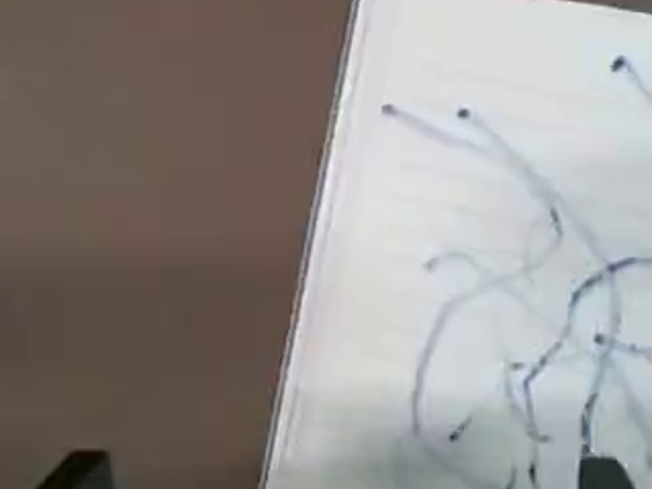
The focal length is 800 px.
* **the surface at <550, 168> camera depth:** 191 mm
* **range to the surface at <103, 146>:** 207 mm
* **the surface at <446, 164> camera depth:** 194 mm
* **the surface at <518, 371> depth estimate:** 197 mm
